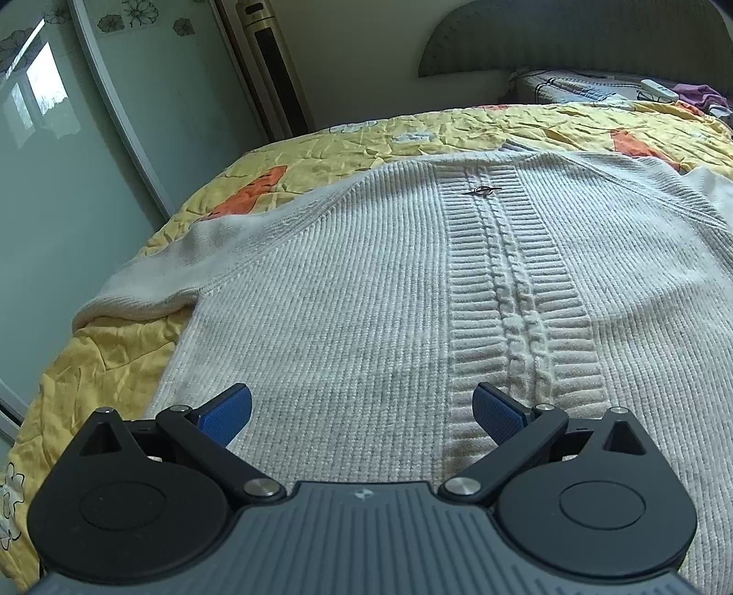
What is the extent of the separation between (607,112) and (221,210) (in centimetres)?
77.2

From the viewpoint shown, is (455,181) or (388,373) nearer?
(388,373)

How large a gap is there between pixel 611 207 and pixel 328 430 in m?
0.312

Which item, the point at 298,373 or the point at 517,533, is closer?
the point at 517,533

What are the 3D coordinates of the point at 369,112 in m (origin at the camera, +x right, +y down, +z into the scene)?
(0.032, -0.850, 1.354)

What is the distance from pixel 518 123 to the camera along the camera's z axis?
19.04 inches

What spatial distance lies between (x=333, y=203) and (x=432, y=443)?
26.6cm

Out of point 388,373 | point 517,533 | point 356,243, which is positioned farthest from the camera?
point 356,243

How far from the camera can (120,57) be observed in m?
0.625

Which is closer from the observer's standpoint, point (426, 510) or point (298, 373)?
point (426, 510)

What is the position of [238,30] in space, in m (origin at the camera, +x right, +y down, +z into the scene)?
(-0.563, -1.246, 1.116)

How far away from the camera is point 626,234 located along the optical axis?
0.736 ft

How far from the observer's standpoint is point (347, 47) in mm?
1160

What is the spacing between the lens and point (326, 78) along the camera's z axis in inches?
49.59

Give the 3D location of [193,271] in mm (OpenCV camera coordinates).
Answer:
(-186, -36, 346)

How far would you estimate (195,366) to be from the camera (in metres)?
0.232

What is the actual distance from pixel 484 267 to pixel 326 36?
1.448 metres

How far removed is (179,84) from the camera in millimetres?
907

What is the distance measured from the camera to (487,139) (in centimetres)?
44.3

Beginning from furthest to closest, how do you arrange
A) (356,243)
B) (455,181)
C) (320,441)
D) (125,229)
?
(125,229)
(455,181)
(356,243)
(320,441)

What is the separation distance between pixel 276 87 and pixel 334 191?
1118mm

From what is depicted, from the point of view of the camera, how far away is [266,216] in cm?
36.6

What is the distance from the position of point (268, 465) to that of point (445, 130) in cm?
55.2
